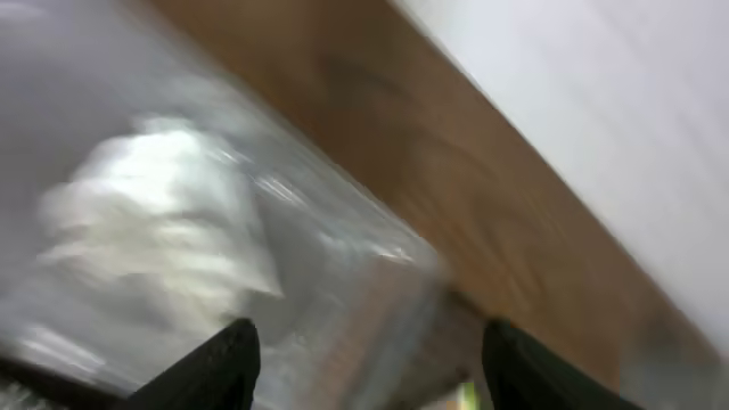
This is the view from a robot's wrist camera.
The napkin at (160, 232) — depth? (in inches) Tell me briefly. The range from the camera to the napkin at (160, 232) is 9.9 in.
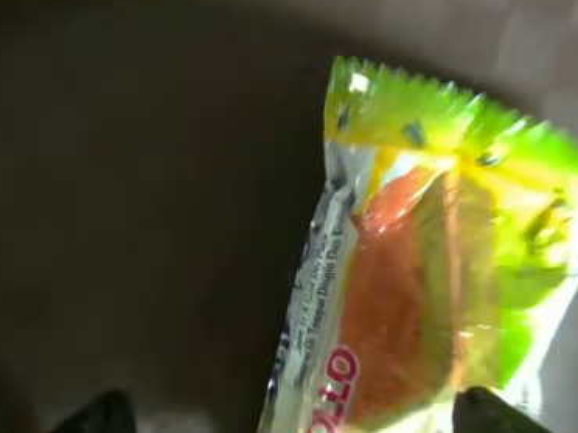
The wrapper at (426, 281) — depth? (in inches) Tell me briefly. The range from the camera to the wrapper at (426, 281) is 3.4 in.
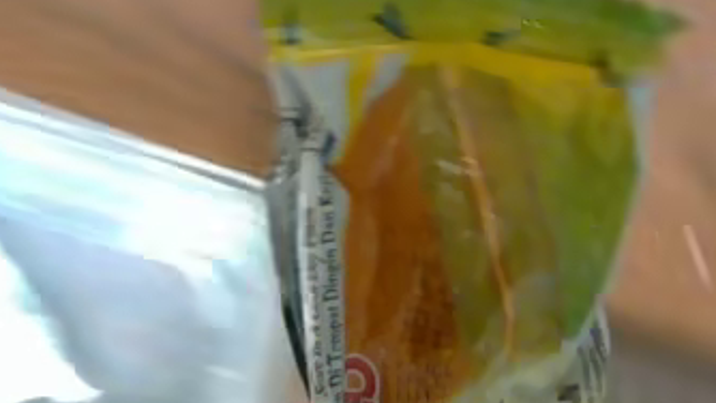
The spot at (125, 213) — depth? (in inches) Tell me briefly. The range from the camera to the spot at (125, 213) is 10.8 in.
